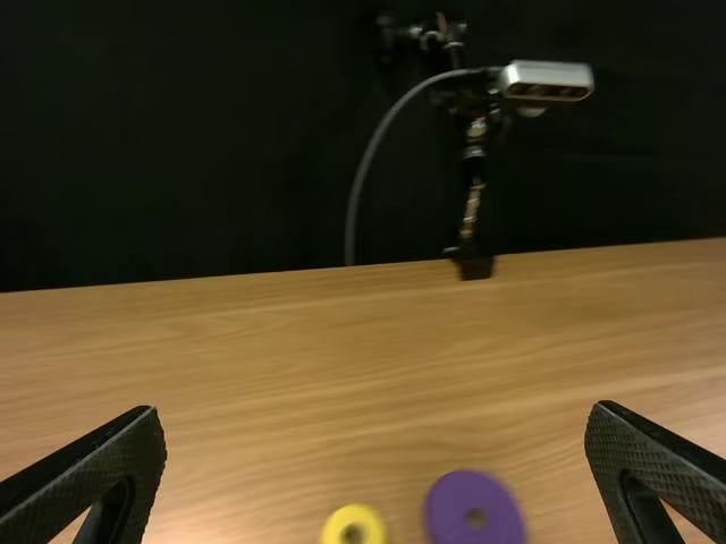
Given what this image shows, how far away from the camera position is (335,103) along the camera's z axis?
0.557 meters

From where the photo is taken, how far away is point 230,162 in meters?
0.580

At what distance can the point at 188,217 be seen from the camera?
61.6 cm

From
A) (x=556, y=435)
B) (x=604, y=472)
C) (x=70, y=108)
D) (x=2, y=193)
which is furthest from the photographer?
(x=2, y=193)

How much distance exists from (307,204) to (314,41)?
215mm

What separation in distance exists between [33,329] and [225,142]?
30.3 centimetres

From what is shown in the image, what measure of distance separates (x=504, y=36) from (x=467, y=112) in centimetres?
20.2

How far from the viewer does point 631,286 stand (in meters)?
0.586

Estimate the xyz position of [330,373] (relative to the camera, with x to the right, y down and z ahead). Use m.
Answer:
(-0.037, 0.105, 0.450)

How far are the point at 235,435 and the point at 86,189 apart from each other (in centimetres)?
38.9

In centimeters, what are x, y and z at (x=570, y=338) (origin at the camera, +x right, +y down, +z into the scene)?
(23.2, 7.8, 50.5)

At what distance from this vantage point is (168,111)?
52.6 cm

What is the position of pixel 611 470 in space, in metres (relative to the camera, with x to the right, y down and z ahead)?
(0.040, 0.033, 0.072)

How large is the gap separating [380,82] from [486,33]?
148 millimetres

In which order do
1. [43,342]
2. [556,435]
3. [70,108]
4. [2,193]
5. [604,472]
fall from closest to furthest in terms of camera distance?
[604,472]
[556,435]
[43,342]
[70,108]
[2,193]

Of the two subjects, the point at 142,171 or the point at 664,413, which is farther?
the point at 142,171

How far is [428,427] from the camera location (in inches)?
16.07

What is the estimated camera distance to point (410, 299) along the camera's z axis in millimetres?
542

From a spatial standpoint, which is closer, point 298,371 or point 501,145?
point 298,371

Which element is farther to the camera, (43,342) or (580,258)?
(580,258)

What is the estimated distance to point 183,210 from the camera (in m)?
0.608

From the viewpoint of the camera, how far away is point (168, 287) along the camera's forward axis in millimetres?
535

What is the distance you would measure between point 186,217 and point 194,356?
0.238m
